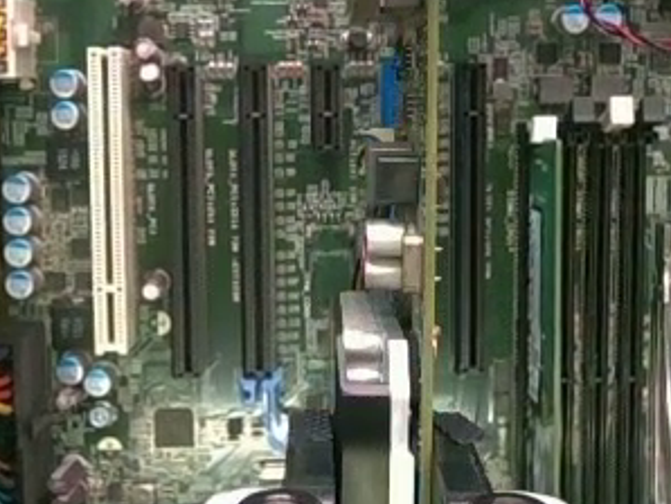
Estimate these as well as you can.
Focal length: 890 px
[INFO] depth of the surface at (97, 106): 242 millimeters
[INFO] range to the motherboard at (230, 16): 250 millimeters
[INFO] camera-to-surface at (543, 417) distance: 269 millimeters
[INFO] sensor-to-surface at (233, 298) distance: 262 millimeters
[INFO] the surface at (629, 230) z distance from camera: 261 millimeters
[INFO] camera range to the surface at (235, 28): 251 millimeters
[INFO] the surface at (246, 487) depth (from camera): 272 millimeters
